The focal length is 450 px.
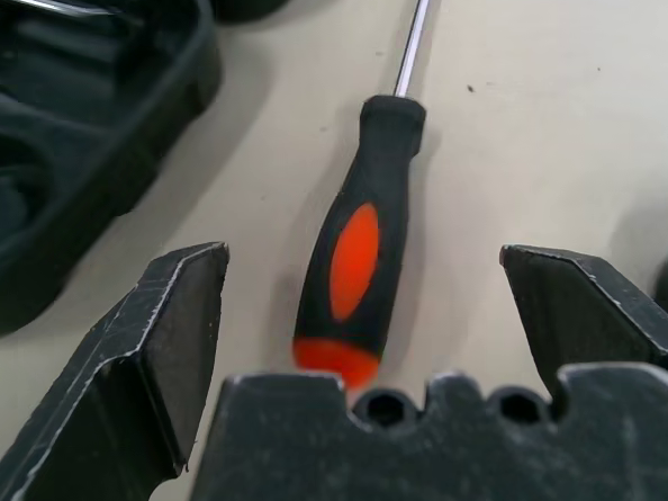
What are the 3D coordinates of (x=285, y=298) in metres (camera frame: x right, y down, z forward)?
(-0.015, 0.015, 0.139)

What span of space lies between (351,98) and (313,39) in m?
0.04

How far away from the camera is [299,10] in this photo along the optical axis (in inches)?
7.75

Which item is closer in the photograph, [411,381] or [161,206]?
[411,381]

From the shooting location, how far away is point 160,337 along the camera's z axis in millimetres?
63

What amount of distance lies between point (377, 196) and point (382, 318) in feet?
0.12

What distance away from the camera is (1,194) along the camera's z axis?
13.9 cm

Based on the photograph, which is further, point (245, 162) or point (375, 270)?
point (245, 162)

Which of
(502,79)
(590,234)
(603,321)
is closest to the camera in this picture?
(603,321)

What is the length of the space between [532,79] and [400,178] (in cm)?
8.4

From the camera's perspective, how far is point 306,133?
168 mm

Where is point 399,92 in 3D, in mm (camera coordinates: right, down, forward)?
(26, -61, 174)

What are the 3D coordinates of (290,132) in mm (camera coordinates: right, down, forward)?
(-16, -44, 168)

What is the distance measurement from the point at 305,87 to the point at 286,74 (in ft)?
0.03

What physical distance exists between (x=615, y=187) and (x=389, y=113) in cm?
8.3

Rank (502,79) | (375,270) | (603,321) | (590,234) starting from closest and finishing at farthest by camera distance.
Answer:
(603,321)
(375,270)
(590,234)
(502,79)

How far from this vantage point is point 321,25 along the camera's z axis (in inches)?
7.58

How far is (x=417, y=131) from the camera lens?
0.15 m

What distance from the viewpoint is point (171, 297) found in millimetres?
68

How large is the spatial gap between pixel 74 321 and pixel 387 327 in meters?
0.09

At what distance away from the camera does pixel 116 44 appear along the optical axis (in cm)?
16.9

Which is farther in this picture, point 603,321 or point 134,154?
point 134,154

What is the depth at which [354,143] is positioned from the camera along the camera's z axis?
16.5cm
